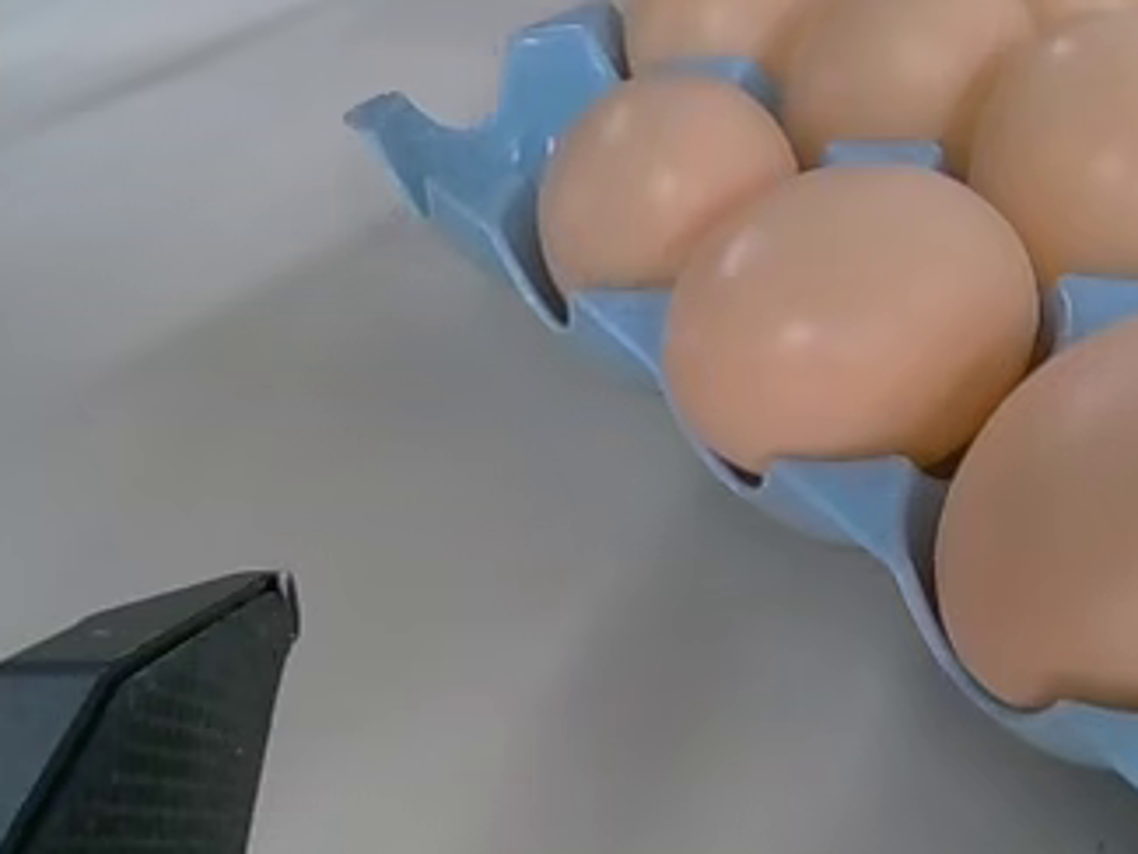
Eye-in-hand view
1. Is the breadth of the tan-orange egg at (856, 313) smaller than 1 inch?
no
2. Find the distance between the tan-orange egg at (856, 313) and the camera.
6.1 inches
